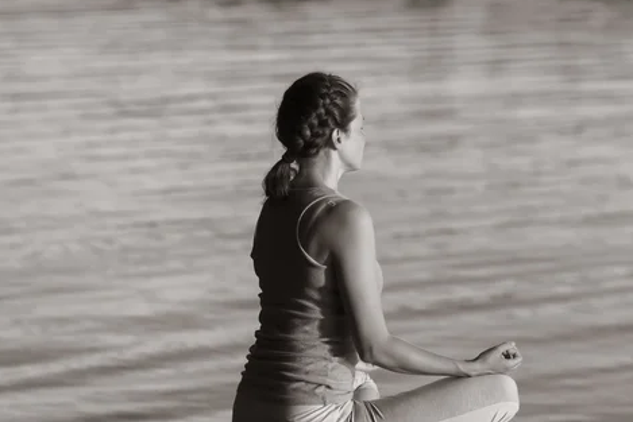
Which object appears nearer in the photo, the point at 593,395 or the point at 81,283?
the point at 593,395

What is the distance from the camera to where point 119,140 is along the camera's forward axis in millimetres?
20272

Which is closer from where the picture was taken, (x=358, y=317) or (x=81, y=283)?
(x=358, y=317)

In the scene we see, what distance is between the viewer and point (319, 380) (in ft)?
21.8

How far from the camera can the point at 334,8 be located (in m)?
35.3

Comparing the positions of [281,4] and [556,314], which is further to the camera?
[281,4]

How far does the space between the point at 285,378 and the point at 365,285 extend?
28 cm

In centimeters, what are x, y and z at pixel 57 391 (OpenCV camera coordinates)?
(-78, 54, 1016)

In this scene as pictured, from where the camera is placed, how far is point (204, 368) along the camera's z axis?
418 inches

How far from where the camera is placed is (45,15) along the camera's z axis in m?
35.2

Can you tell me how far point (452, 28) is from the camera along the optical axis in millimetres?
32397

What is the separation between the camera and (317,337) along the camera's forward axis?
6650mm

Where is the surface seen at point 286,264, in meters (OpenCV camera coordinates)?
(-0.06, 0.11, 6.66)

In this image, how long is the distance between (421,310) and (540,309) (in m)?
0.42

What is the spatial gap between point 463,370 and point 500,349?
0.08 metres

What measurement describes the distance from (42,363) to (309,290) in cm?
424

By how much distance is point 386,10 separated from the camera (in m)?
35.7

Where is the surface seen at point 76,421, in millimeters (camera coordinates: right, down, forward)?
(-675, 592, 9531)

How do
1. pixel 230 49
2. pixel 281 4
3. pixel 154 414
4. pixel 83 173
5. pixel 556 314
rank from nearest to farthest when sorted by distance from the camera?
pixel 154 414
pixel 556 314
pixel 83 173
pixel 230 49
pixel 281 4

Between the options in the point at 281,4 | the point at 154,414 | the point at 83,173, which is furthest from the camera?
the point at 281,4

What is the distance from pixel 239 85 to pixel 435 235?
9832 millimetres

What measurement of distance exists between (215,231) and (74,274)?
160cm

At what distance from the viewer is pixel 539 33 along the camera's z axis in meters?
31.4
